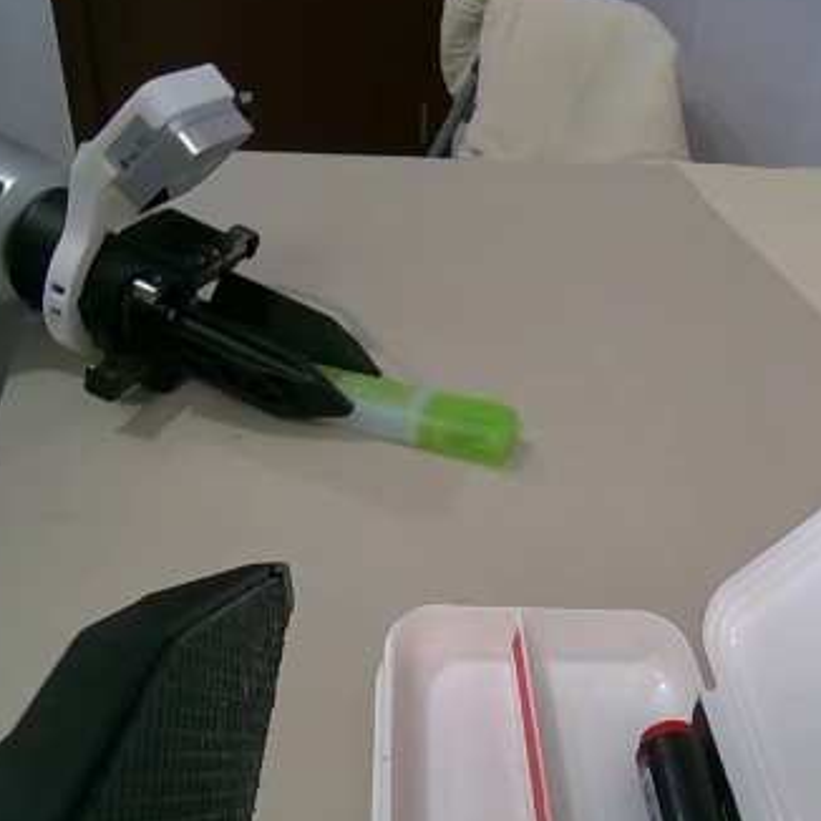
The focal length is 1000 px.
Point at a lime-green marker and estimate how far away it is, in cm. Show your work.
Location: (449, 424)
Endpoints: (354, 404), (517, 437)
Size in the image = √((517 − 354)² + (437 − 404)²) = 166 px
True size ≈ 6.5 cm
Depth = focal length × true size / size in the image = 1000 × 6.5 / 166 = 39.2 cm
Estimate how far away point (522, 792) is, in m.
0.27
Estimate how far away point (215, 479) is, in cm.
36.1
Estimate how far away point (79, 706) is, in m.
0.07
